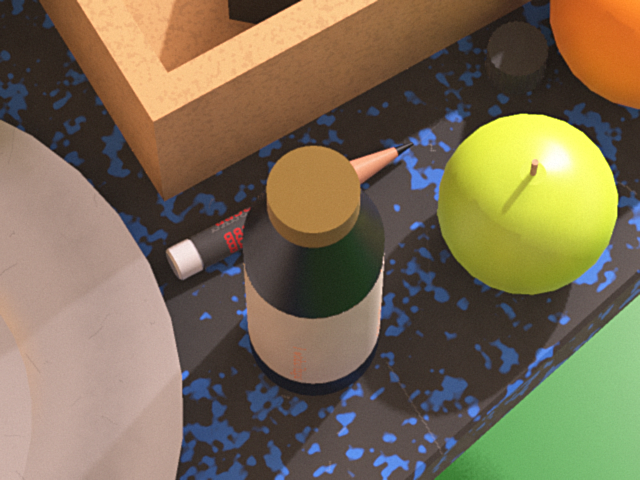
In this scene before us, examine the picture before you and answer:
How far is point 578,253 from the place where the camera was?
3.248ft

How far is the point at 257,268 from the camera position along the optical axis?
0.926 m

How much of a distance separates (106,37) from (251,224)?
103 mm

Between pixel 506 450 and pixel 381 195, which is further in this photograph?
pixel 506 450

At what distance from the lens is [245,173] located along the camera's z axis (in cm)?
104.8

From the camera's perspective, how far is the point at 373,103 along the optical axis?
1.058m

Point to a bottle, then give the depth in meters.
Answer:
(313, 273), 0.913 meters

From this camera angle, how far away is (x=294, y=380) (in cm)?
100.3

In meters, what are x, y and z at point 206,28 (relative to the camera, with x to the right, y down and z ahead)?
(-0.043, -0.081, 1.066)

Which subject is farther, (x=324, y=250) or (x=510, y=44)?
(x=510, y=44)

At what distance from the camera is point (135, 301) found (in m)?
1.015

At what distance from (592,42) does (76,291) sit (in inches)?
8.18

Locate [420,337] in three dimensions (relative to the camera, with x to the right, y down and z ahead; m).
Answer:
(0.037, 0.036, 1.025)

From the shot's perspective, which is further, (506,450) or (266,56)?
(506,450)

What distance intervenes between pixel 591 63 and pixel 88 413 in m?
0.222

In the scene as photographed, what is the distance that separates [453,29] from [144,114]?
0.452 feet

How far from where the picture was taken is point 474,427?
3.338 ft

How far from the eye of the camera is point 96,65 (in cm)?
102.6
